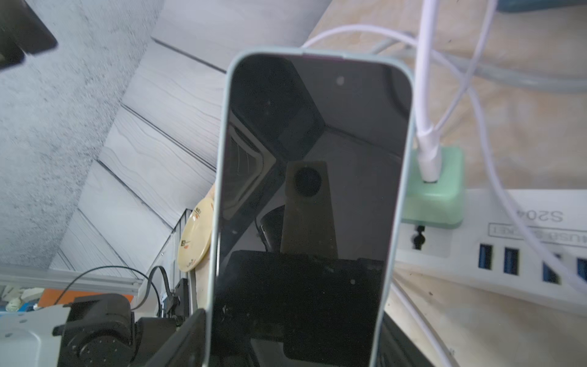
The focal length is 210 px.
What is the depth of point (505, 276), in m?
0.098
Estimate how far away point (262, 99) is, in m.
0.071
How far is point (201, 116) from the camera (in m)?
0.461
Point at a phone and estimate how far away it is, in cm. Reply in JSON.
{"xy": [311, 190], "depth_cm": 7.3}
